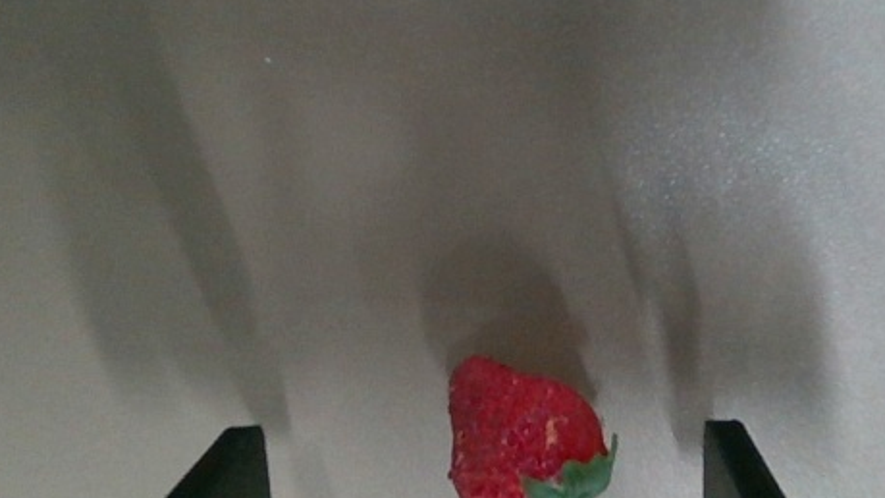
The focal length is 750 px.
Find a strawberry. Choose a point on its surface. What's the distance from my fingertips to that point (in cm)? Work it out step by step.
Where the fingertips would meet: pixel (487, 473), depth ~ 16.4 cm
Strawberry: pixel (529, 458), depth ~ 12.9 cm
Ahead = object depth - fingertip depth = 12.9 - 16.4 = -3.5 cm
Right of the fingertips ~ 0.9 cm
Down from the fingertips ~ -1.5 cm
Total distance = sqrt(ahead**2 + right**2 + down**2) = sqrt((-3.5)**2 + 0.9**2 + (-1.5)**2) = 3.9 cm
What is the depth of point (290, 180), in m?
0.147
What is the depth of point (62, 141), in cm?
14.9
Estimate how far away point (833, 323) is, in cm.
14.4
